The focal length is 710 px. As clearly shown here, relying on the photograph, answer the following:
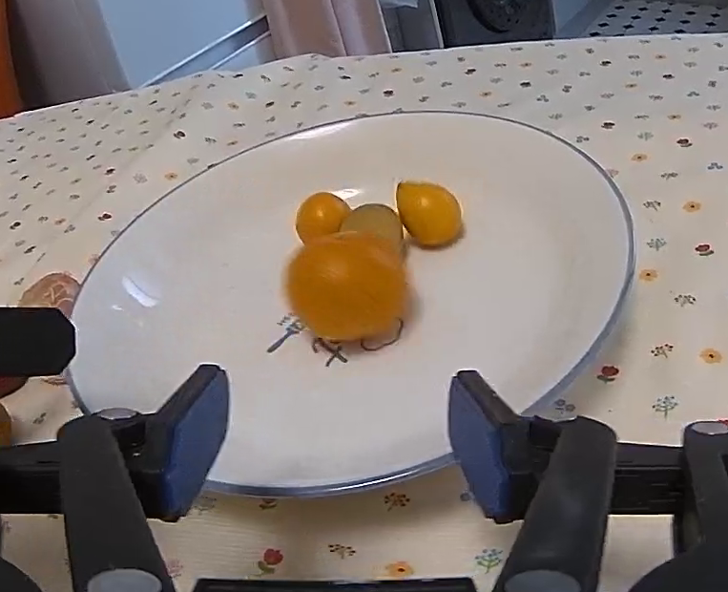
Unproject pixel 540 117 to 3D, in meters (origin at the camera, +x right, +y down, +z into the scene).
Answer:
(0.098, -0.097, 0.377)

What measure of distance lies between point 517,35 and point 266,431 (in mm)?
1898

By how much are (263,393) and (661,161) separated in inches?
8.33

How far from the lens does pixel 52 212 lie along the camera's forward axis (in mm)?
419

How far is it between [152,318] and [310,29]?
109.7cm

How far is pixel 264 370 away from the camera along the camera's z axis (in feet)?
0.860

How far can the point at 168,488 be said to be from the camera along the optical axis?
94mm

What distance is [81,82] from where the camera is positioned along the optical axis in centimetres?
107.4

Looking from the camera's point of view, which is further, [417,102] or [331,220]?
[417,102]

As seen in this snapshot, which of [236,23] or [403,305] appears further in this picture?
[236,23]

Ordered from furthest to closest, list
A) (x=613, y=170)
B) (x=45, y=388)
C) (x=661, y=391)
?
(x=613, y=170), (x=45, y=388), (x=661, y=391)

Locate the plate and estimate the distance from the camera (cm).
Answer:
[507,175], 28.8 cm

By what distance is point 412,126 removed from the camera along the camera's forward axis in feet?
1.047

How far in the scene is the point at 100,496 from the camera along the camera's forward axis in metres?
0.074

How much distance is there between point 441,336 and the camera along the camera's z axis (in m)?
0.254

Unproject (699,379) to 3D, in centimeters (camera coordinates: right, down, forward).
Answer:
(11.0, 3.0, 21.5)

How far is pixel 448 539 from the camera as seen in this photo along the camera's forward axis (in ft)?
0.642

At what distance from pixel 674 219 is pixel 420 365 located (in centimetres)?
12.9
